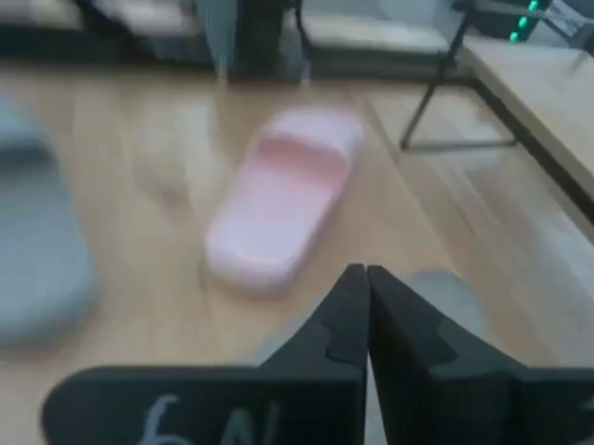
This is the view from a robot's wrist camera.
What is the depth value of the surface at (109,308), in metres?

Approximately 0.295 metres.

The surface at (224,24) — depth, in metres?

It's about 0.525 metres away.

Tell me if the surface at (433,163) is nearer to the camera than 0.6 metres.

Yes.

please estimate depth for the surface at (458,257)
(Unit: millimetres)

About 394 millimetres.

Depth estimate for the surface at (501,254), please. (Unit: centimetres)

I'd say 40.9 centimetres.

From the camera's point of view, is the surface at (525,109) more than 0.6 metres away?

No.

